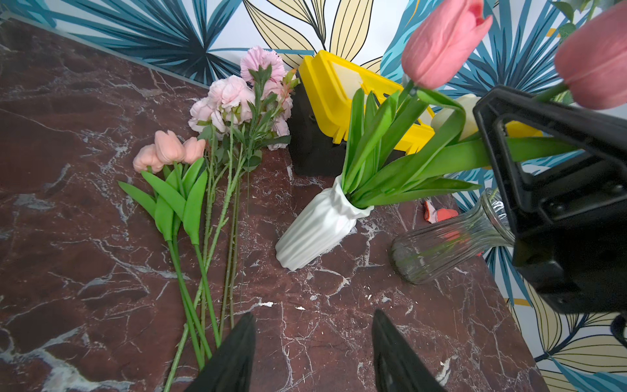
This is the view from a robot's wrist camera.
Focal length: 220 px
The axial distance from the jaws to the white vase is 14.8 centimeters.
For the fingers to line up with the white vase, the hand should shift 1.4 centimeters to the right.
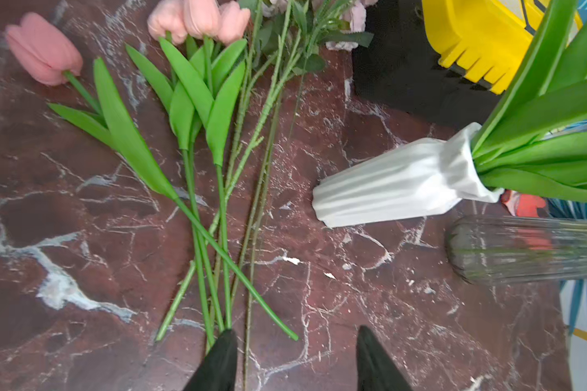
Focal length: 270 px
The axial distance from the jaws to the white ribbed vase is 12.3 centimeters.
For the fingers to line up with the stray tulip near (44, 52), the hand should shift 18.8 centimeters to the left.
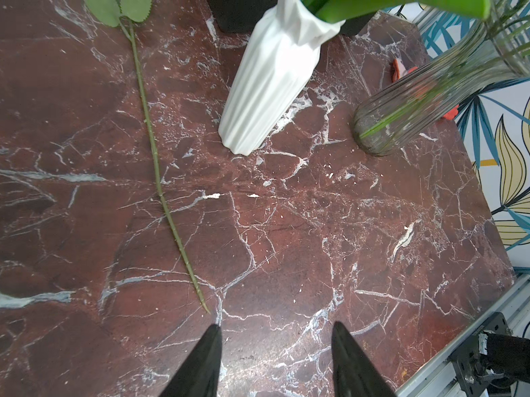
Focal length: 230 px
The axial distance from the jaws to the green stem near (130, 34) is 27.9 centimeters.
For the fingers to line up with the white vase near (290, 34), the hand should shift 1.1 centimeters to the right.
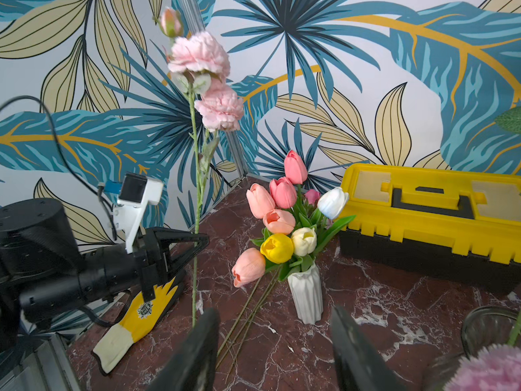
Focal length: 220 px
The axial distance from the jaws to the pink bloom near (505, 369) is 1.0 centimeters.
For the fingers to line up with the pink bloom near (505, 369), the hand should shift 13.1 centimeters to the right.
